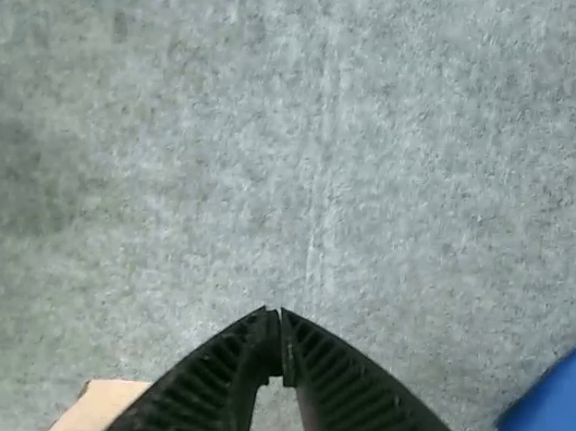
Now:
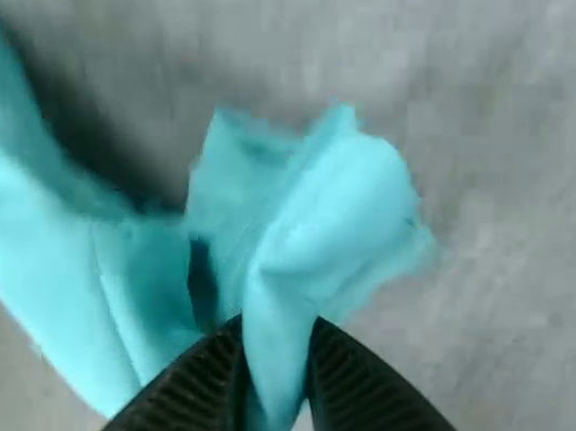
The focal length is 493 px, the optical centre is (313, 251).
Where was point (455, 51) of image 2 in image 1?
out of view
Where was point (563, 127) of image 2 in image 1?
out of view
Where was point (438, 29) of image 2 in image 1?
out of view
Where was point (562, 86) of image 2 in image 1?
out of view
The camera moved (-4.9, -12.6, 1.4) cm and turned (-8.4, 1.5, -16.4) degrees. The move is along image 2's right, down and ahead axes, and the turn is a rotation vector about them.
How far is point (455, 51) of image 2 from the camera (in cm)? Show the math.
Match in image 1: out of view, so can't triangulate
Estimated depth ≈ 16.7 cm
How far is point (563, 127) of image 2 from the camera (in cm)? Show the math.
Match in image 1: out of view, so can't triangulate
Estimated depth ≈ 17.7 cm
